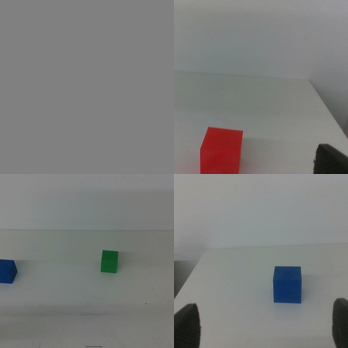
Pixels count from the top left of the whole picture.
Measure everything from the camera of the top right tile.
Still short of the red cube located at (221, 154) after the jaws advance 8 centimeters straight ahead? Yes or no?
yes

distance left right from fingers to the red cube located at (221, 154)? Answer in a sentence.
For the fingers to line up with the red cube located at (221, 154), the hand should shift 0.018 meters to the left.

